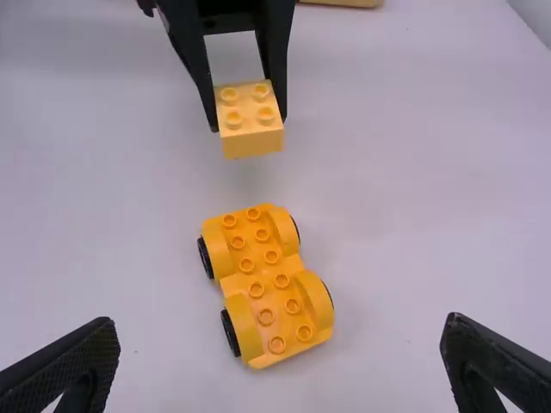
to point at the block how must the gripper move in left right and up down
(Unit: cm) Just the number. Use signs: + is right and down.

(-1.5, -3.9)

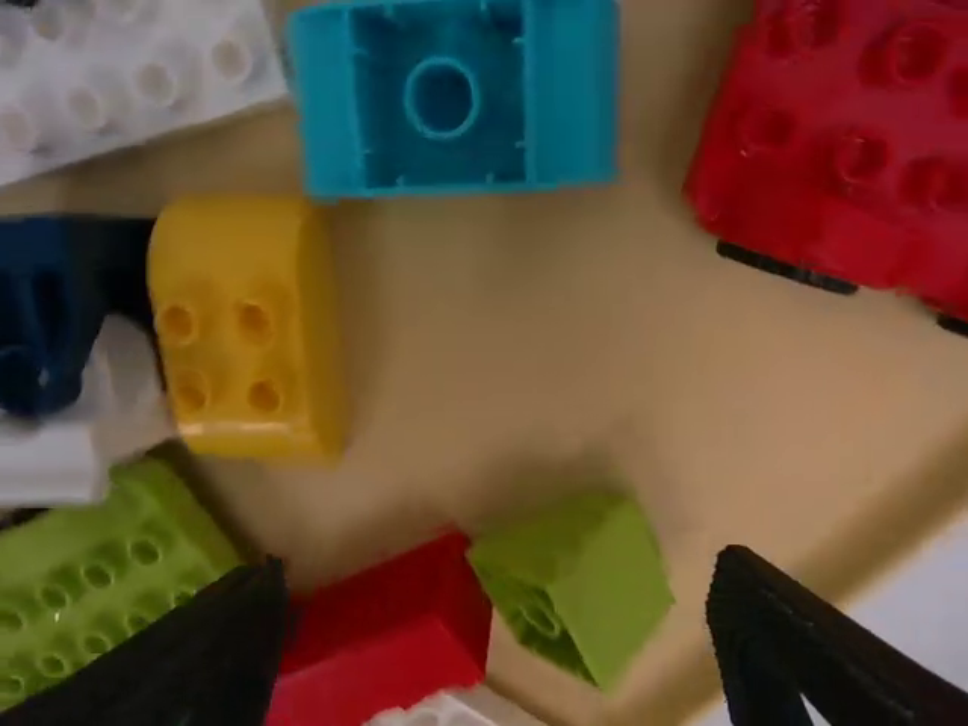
to point at the yellow curved block at (250, 324) how must the gripper move in left right and up down
(Unit: cm) Just the number. Use signs: + is right and down.

(-5.1, -2.7)

